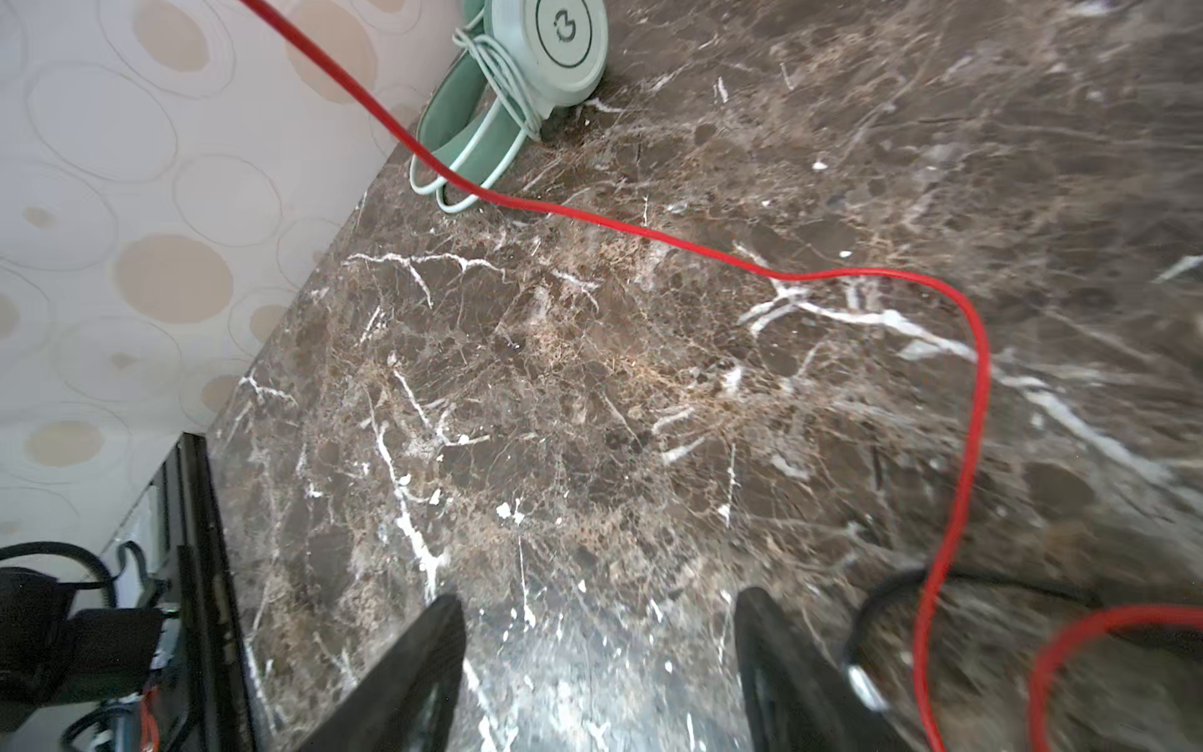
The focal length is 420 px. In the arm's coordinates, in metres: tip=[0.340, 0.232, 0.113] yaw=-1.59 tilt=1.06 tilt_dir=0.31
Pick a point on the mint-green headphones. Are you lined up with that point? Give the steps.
Mint-green headphones: at (559, 39)
Spot straight below the gripper: (721, 614)
Gap right in the image: about -0.055 m
Gap up in the image: about 0.368 m
Image right, in the arm's axes = (cos(yaw), sin(yaw)) = (cos(-1.59), sin(-1.59)) = (-0.019, -1.000)
Image up, in the arm's axes = (-sin(yaw), cos(yaw)) = (1.000, -0.019)
Move = gap right * image right + gap up * image up = -0.055 * (-0.019, -1.000) + 0.368 * (1.000, -0.019) = (0.369, 0.048) m
New position = tip + move = (0.340, 0.232) + (0.369, 0.048) = (0.709, 0.280) m
Distance to move = sqrt(0.369^2 + 0.048^2) = 0.372 m
Lined up (within 0.02 m)? 0.372 >= 0.02, so no
